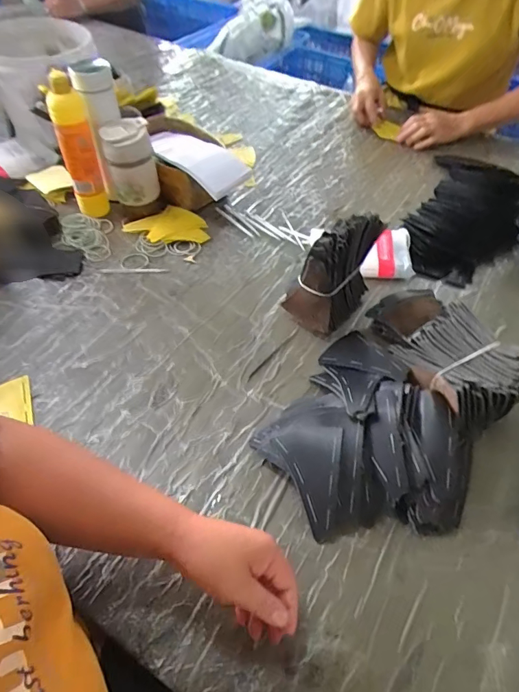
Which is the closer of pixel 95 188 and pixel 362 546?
pixel 362 546

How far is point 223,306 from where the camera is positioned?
2.265ft

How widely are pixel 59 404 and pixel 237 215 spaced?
47.2 centimetres

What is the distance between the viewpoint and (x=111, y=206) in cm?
80.0

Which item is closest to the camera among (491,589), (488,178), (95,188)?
(491,589)

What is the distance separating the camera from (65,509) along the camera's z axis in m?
0.380

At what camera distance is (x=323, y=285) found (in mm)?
608

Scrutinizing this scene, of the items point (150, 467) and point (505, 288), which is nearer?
point (150, 467)

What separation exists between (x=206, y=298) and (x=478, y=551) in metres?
0.498

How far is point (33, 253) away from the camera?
0.746m

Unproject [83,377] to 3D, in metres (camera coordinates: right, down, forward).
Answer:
(-0.238, 0.042, 0.588)

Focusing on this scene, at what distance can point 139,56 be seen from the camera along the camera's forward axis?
1.157m

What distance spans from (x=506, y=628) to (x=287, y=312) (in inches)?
17.85

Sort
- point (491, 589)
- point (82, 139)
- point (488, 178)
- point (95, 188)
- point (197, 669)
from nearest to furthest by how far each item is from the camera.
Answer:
point (197, 669) → point (491, 589) → point (82, 139) → point (95, 188) → point (488, 178)

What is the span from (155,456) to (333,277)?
0.331 meters

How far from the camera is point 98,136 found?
0.668 m

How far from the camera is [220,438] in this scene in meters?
0.543

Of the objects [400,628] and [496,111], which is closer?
[400,628]

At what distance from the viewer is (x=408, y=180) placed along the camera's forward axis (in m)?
0.917

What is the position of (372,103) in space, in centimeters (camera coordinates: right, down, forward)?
(26.3, -56.5, 101.2)

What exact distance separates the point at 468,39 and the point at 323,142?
372 millimetres

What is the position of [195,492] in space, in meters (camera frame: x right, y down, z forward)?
(-0.074, 0.171, 0.506)

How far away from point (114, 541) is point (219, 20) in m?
2.405
